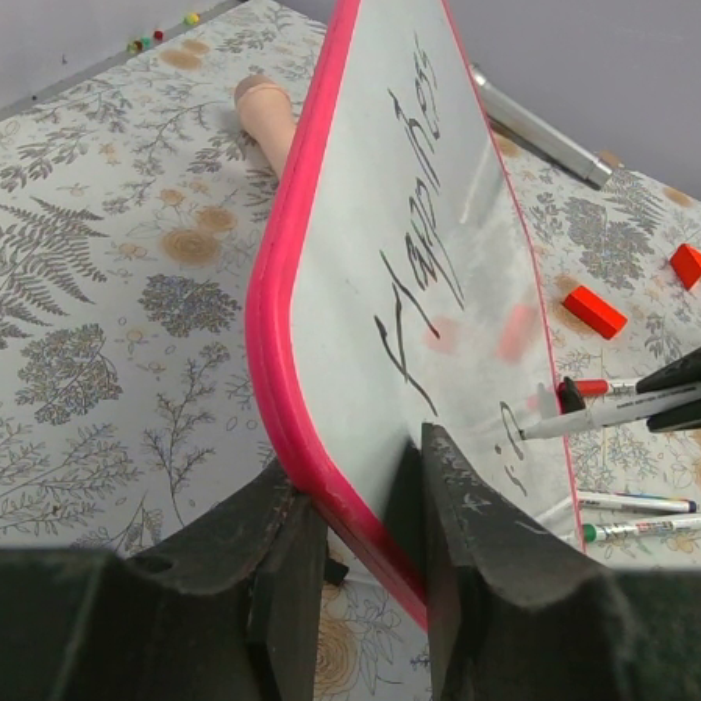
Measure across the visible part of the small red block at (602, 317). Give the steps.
Real size ≈ 5.0 cm
Opposite edges: (571, 293), (619, 331)
Size in pixels = sqrt((619 - 571)^2 + (331 - 293)^2) = 61 px
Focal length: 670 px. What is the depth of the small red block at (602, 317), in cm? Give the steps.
Depth = focal length * real size / size in pixels = 670 * 5.0 / 61 = 54.9 cm
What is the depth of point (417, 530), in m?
0.129
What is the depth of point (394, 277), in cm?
17.0
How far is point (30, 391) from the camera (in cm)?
35.1
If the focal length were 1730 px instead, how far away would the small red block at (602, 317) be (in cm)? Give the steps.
Depth = focal length * real size / size in pixels = 1730 * 5.0 / 61 = 141.8 cm
